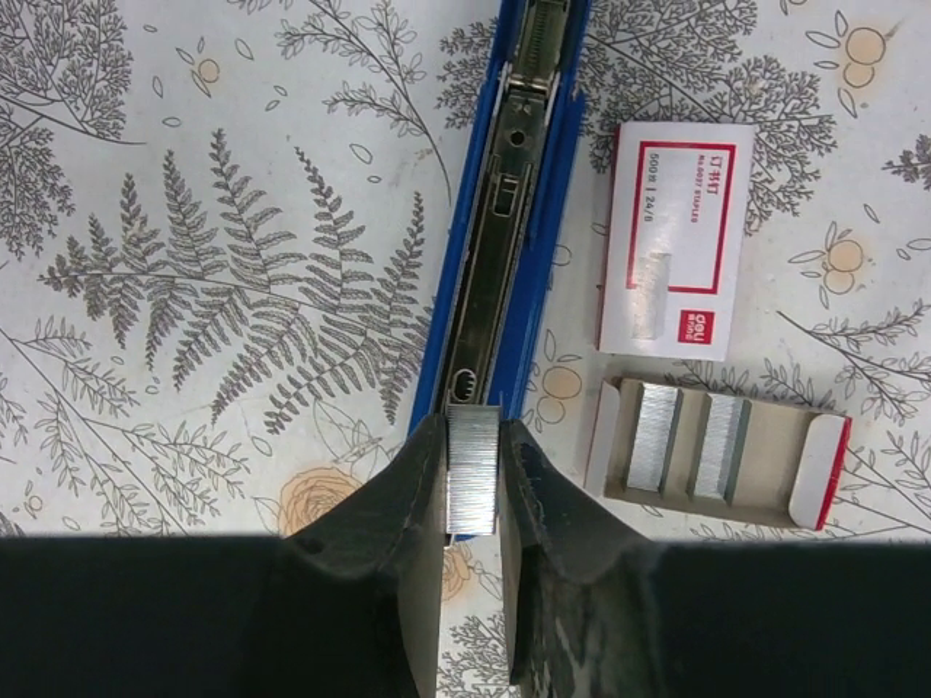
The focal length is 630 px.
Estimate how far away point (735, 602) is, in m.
0.032
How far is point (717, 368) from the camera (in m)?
0.201
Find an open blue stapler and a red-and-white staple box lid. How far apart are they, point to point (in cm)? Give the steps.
Open blue stapler: at (512, 218), depth ≈ 17.5 cm
Red-and-white staple box lid: at (677, 240), depth ≈ 18.4 cm
Offset in the image plane ≈ 4.9 cm
Depth offset = 18.4 - 17.5 = 0.9 cm
Distance = sqrt(offset in the image plane^2 + depth offset^2) = sqrt(4.9^2 + 0.9^2) = 5.0 cm
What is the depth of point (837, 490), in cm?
20.2
